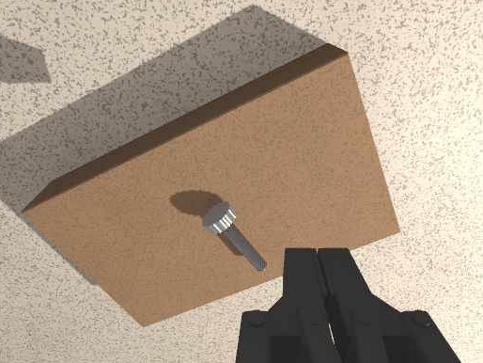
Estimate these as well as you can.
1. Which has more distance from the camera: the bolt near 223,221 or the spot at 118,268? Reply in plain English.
The spot at 118,268 is more distant.
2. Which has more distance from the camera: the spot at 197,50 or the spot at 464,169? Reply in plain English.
The spot at 464,169 is more distant.
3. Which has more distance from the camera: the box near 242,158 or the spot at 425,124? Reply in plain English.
The spot at 425,124 is more distant.
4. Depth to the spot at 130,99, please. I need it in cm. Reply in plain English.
It's 19.4 cm away.
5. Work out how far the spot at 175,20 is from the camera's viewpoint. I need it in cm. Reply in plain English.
Close to 17.4 cm.
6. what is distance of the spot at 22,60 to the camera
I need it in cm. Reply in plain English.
18.2 cm from the camera.
